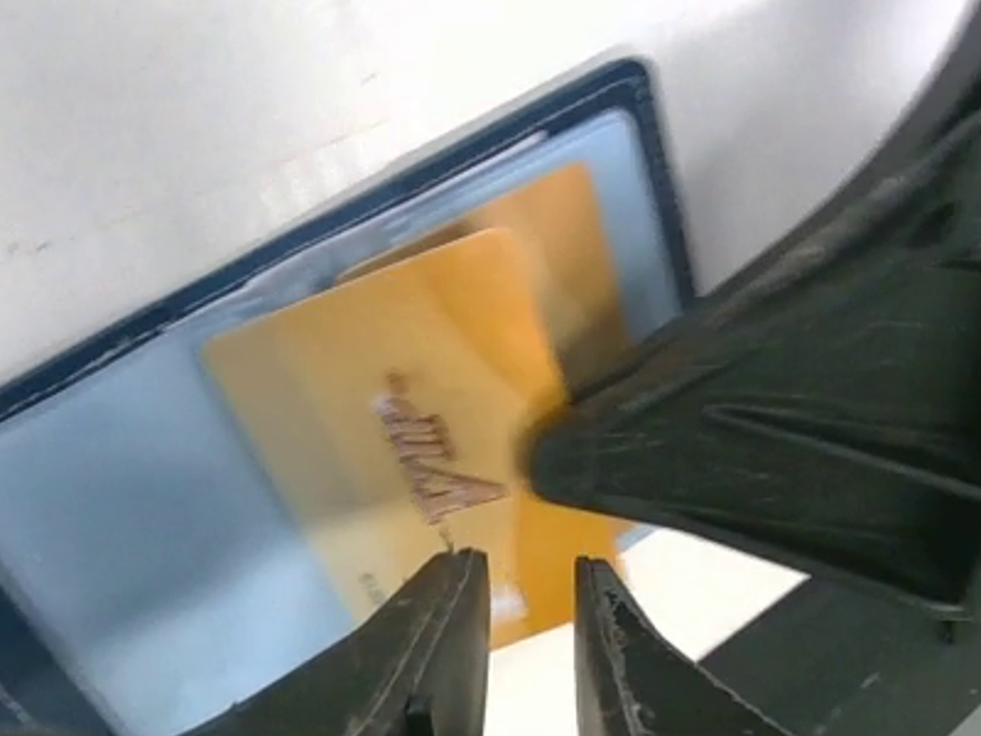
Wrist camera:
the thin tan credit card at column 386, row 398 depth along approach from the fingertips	32 mm
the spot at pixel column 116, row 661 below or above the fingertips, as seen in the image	below
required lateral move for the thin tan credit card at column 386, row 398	left
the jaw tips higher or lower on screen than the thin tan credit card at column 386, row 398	lower
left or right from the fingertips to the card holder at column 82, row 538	left
